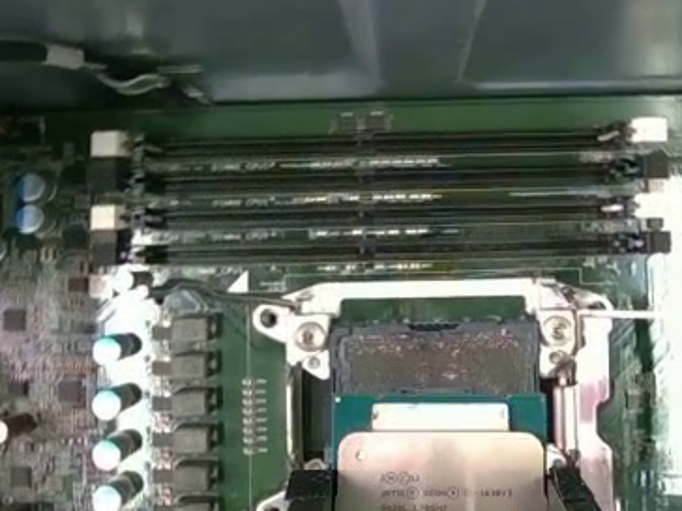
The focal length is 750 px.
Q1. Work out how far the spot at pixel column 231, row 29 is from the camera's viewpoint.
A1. 0.160 m.

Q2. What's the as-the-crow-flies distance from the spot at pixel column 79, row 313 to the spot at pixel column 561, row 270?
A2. 0.140 m.

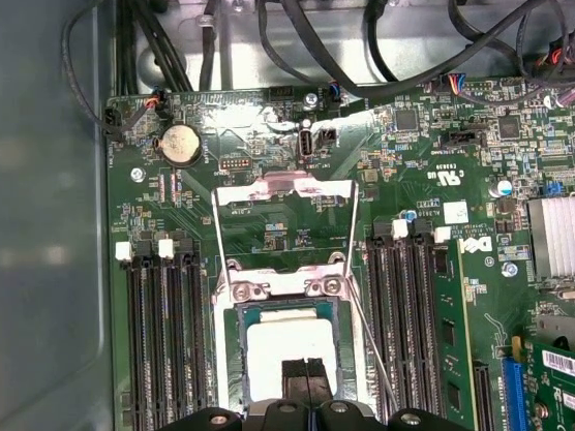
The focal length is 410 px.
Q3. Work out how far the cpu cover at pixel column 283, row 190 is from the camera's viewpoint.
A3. 0.215 m.

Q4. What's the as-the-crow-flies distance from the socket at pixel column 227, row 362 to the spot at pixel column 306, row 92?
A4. 0.149 m.

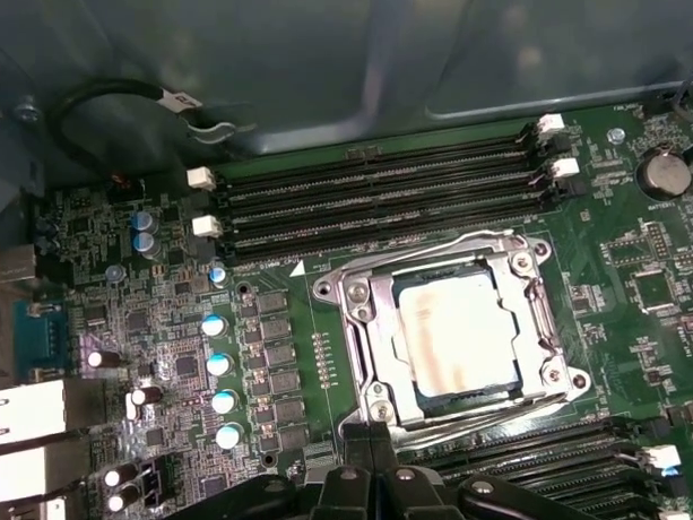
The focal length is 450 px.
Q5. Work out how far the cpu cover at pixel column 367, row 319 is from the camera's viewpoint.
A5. 0.177 m.

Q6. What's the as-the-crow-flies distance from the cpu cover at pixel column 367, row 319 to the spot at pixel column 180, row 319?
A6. 0.074 m.

